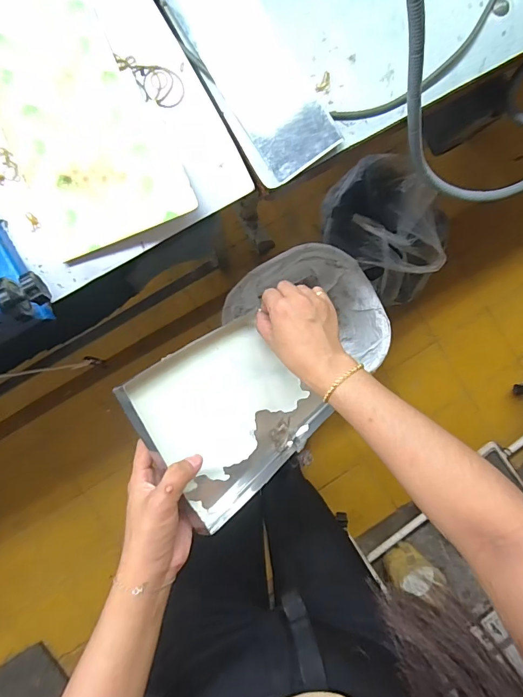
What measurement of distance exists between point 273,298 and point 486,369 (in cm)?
111.5

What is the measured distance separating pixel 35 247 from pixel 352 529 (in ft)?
3.756

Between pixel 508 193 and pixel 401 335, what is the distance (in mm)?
663

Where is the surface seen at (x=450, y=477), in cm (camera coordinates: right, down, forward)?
(15.8, 10.8, 33.2)

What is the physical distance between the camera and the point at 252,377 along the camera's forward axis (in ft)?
1.574

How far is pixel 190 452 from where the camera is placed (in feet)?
1.282

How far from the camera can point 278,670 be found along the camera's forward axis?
0.375 m

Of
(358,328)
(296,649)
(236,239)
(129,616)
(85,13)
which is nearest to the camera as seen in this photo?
(129,616)

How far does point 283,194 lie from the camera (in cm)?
121.3

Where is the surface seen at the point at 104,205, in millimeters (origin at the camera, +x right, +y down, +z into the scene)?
(-184, -168, 467)

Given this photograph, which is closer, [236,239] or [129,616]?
[129,616]

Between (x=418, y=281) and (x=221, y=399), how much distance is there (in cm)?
91.5

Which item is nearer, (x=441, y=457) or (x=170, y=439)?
(x=441, y=457)

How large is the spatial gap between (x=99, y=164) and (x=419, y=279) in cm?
94.8

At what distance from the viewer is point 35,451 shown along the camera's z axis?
127.4cm

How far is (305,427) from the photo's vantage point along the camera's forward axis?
1.660ft

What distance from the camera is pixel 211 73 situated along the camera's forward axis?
47.8cm

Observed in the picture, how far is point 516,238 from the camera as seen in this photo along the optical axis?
124.9cm

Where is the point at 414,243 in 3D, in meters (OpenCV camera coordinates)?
(0.411, -0.282, 1.068)

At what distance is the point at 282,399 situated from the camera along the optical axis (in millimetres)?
498

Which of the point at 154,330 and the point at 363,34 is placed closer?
the point at 363,34

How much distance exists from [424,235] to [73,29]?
2.938 feet

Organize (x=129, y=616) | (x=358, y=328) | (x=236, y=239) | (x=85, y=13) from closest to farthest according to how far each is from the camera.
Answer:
(x=129, y=616)
(x=85, y=13)
(x=358, y=328)
(x=236, y=239)
